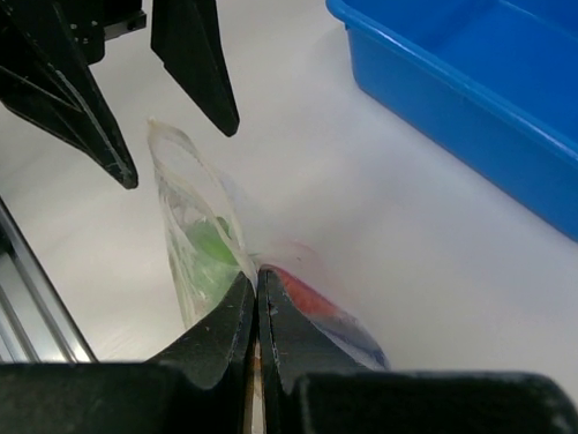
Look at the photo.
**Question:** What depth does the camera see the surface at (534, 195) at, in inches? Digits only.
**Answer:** 17.4

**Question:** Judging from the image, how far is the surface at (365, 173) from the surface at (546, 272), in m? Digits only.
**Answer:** 0.202

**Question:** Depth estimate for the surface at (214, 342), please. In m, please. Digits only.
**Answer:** 0.086

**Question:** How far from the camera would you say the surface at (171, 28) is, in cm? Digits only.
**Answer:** 23.0

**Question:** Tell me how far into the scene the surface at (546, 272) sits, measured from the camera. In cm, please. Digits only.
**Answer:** 43.8

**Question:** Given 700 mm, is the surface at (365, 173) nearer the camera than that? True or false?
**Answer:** True

